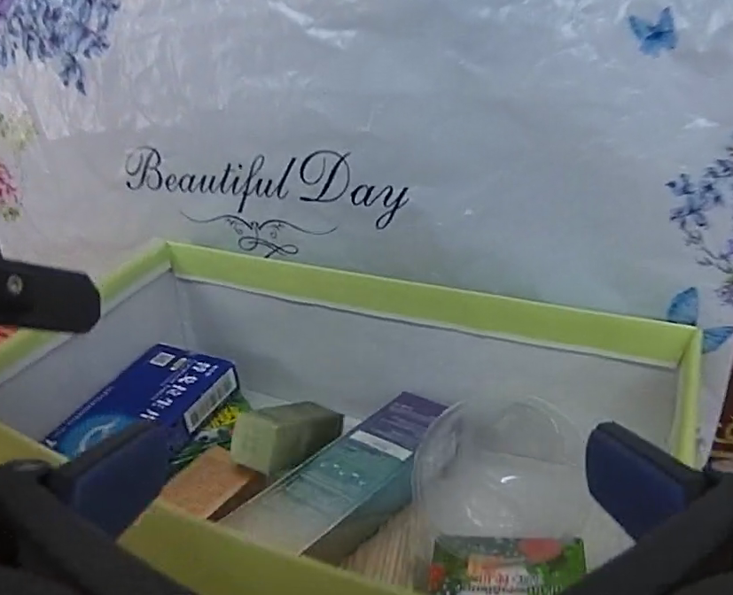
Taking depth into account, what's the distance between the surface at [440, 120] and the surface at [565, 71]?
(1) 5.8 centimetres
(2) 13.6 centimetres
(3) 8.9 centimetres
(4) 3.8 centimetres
(1) 5.8 centimetres
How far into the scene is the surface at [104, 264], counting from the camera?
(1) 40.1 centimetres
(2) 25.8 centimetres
(1) 40.1 centimetres
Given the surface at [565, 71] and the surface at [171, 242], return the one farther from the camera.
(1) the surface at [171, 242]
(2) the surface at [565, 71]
(1) the surface at [171, 242]
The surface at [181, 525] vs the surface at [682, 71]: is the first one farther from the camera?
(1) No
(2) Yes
(1) No
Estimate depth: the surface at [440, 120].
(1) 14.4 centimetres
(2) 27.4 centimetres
(2) 27.4 centimetres
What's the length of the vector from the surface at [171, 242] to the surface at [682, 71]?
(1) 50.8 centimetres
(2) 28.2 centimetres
(2) 28.2 centimetres
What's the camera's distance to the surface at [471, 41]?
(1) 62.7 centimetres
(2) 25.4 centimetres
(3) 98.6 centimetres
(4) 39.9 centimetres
(2) 25.4 centimetres
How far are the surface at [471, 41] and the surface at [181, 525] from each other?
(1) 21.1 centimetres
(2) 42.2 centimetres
(1) 21.1 centimetres
